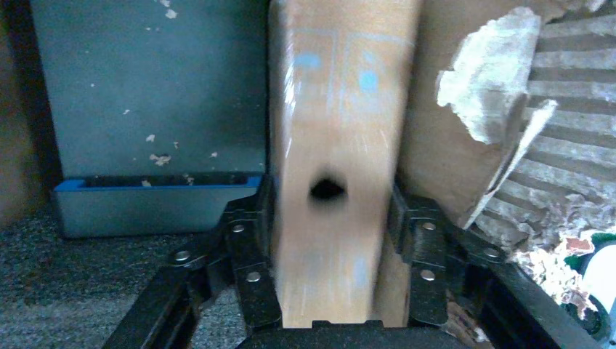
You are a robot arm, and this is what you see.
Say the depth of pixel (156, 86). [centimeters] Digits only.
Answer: 23.7
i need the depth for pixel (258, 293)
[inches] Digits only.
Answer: 3.3
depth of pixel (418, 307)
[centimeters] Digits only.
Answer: 8.1
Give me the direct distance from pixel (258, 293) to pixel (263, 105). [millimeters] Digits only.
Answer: 198
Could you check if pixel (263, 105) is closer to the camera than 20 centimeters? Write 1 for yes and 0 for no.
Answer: 0
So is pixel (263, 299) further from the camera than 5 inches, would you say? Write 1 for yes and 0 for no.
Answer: 0
